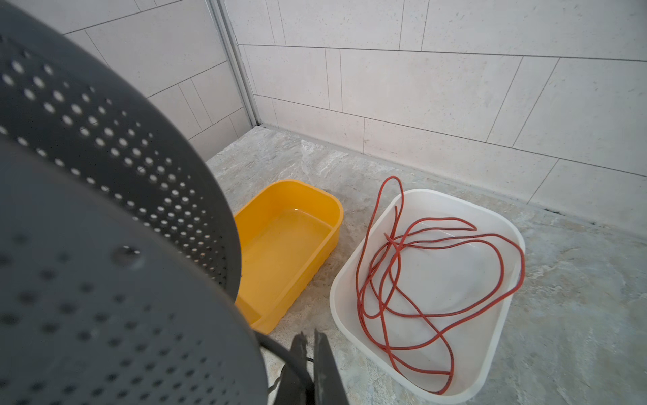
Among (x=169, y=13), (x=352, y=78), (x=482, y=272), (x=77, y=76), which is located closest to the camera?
(x=77, y=76)

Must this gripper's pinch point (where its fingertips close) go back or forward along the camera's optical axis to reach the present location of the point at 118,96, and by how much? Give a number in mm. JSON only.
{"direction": "back", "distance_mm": 20}

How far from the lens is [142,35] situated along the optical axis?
496 mm

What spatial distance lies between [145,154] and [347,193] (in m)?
0.404

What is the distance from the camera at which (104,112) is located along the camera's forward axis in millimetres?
75

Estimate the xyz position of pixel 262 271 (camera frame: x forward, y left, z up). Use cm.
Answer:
(37.9, 8.2, -8.3)

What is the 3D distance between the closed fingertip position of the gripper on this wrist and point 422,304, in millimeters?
269

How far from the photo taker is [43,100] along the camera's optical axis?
0.068 metres

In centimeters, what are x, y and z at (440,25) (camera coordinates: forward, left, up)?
(33.9, -19.3, 26.9)

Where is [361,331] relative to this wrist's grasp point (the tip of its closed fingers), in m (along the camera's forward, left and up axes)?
(0.200, -0.066, -0.087)

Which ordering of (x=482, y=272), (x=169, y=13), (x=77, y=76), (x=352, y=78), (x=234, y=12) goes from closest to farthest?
1. (x=77, y=76)
2. (x=482, y=272)
3. (x=352, y=78)
4. (x=169, y=13)
5. (x=234, y=12)

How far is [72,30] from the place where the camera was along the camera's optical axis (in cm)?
42.2

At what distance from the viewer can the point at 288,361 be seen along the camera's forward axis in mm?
74

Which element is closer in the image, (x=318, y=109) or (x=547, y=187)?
(x=547, y=187)

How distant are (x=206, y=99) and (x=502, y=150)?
701 millimetres

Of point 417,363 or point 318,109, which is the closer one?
point 417,363

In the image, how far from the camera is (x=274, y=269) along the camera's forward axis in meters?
0.376

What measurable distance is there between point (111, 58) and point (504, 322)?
0.808 meters

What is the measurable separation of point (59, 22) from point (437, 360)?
2.569 feet

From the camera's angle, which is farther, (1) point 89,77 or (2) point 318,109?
(2) point 318,109

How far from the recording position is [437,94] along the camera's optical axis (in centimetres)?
39.5

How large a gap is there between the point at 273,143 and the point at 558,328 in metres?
0.630

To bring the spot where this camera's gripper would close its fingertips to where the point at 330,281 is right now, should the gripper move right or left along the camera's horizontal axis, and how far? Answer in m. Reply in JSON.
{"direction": "right", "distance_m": 0.030}

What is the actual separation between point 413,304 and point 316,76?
487 millimetres

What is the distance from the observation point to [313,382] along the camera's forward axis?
73 mm

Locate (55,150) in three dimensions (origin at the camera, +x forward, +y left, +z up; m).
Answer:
(0.074, 0.083, 0.021)

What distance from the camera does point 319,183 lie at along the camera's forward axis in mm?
499
